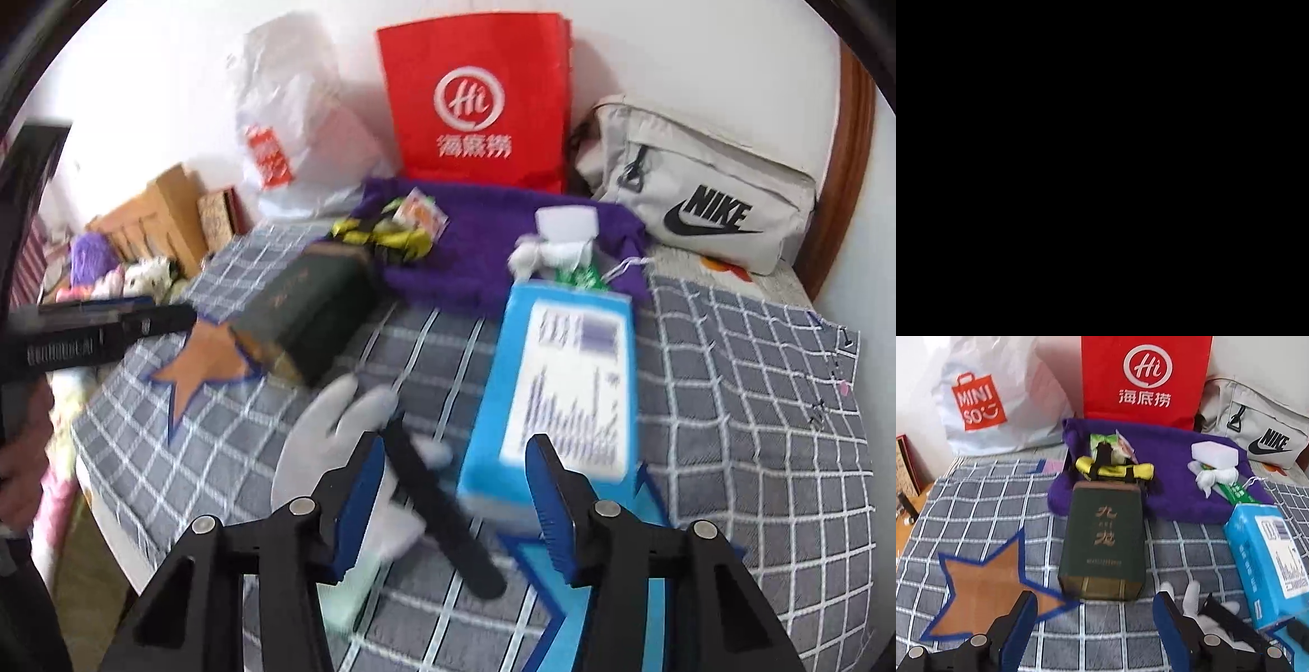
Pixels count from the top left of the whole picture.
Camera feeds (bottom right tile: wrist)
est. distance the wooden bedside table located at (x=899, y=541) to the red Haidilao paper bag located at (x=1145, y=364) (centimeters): 72.5
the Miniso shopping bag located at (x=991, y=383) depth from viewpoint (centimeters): 27.1
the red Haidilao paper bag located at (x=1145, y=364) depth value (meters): 0.341
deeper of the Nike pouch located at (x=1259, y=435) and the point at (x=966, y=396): Nike pouch located at (x=1259, y=435)
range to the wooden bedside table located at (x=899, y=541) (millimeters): 446
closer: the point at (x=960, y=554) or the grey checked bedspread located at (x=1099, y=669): grey checked bedspread located at (x=1099, y=669)
